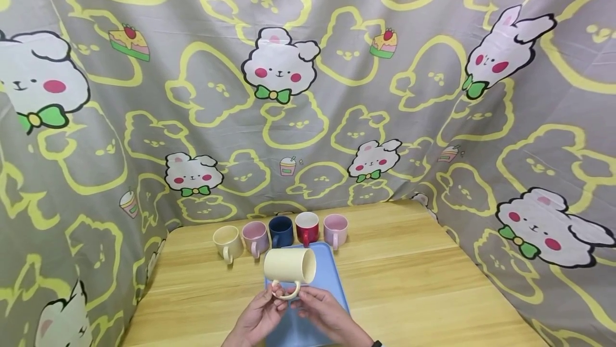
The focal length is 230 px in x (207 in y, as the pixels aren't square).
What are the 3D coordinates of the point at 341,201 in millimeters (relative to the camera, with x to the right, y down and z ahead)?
(154, 125, 905)

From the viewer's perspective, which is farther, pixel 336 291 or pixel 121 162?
pixel 336 291

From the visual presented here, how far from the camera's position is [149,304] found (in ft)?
2.04

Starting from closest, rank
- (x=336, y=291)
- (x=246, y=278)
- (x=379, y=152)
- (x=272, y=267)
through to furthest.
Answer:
1. (x=272, y=267)
2. (x=336, y=291)
3. (x=246, y=278)
4. (x=379, y=152)

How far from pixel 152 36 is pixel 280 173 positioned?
0.50 m

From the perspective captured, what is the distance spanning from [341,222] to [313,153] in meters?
0.27

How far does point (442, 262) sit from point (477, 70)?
59.4 cm

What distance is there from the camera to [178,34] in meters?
0.51

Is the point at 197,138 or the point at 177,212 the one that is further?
the point at 177,212

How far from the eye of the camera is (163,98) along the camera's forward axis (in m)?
0.59

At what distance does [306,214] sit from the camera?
0.76 meters

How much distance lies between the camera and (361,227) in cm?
82.6

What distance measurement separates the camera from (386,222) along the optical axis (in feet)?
2.76

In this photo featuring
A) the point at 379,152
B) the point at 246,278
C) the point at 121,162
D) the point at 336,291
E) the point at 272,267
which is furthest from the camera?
the point at 379,152

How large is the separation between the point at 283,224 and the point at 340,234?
0.19 metres

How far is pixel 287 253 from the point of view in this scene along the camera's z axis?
49.3cm

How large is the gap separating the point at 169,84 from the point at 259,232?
524 millimetres

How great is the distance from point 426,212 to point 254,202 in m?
0.66

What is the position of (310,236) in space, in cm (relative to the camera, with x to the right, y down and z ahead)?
(2.7, 23.6, 75.5)

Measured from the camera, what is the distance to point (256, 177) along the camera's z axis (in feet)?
2.50

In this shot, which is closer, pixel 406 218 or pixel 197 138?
pixel 197 138

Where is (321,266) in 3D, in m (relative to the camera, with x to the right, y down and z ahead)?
(0.058, 0.319, 0.696)

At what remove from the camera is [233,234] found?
71.0cm
